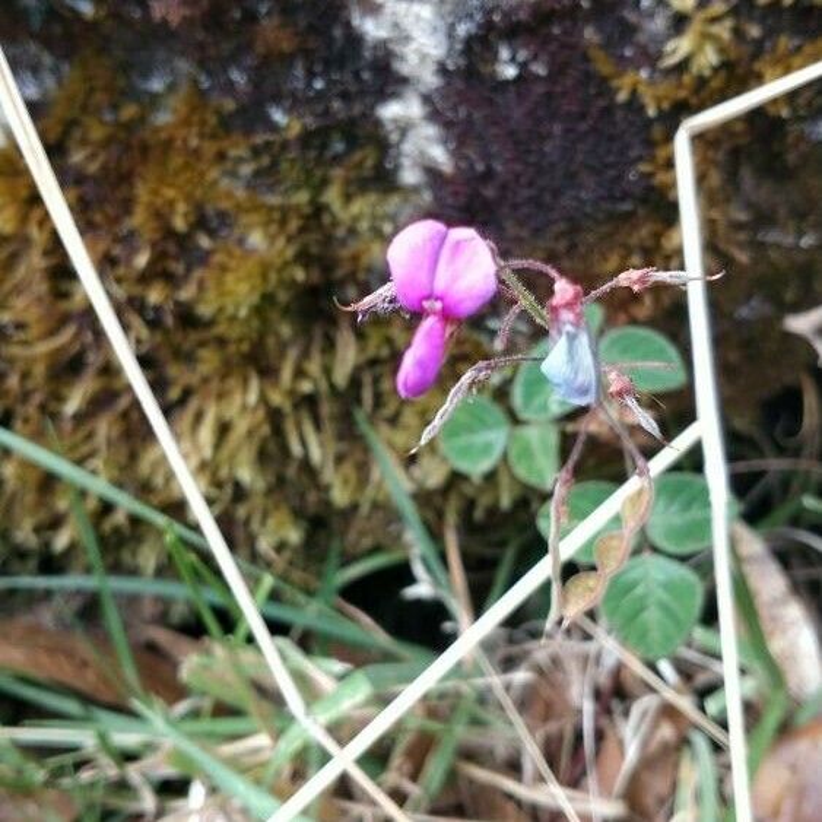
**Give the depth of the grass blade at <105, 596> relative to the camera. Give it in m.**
Around 0.181 meters.

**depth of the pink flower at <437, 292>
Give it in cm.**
Around 13.3 centimeters.

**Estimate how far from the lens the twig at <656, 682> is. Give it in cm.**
Around 18.3 centimeters.

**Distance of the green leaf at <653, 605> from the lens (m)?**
Around 0.176 meters.

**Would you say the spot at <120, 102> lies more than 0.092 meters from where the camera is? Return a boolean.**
True

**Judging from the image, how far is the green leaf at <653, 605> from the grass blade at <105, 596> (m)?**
Around 0.056 meters.

